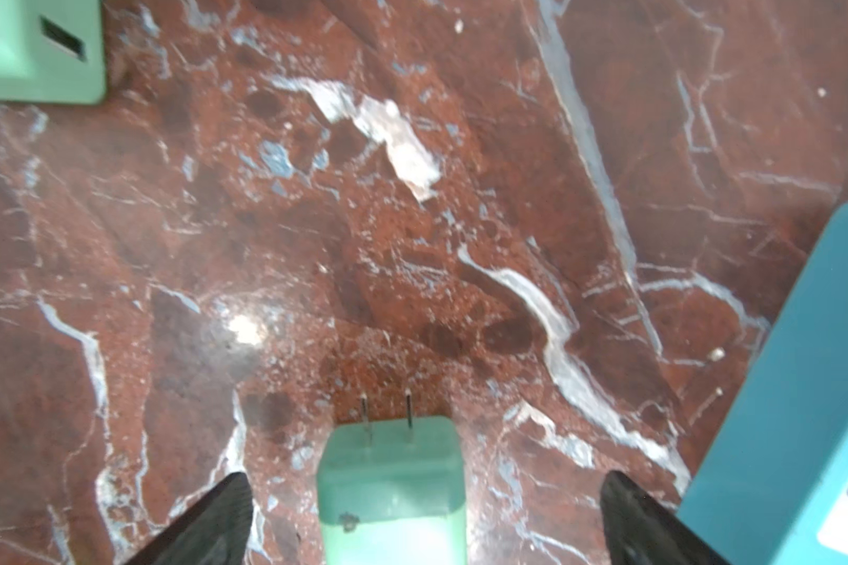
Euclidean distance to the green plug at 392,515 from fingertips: 1.3 centimeters.
